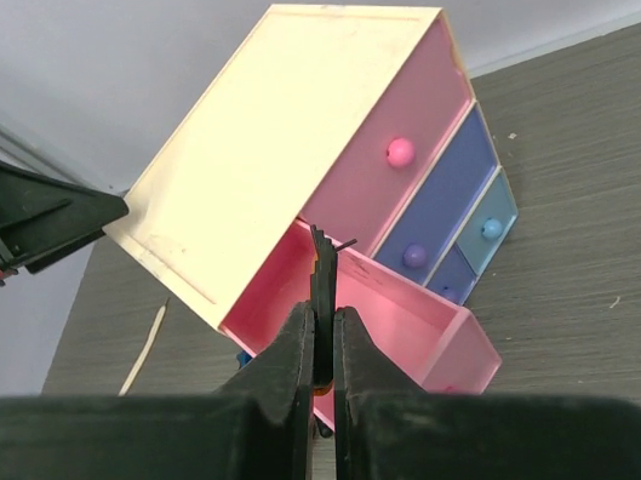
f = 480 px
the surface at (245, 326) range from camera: 28.3 centimeters
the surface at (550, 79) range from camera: 52.0 centimeters
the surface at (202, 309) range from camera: 26.2 centimeters
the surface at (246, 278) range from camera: 25.8 centimeters
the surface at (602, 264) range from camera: 39.6 centimeters
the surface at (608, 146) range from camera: 44.7 centimeters
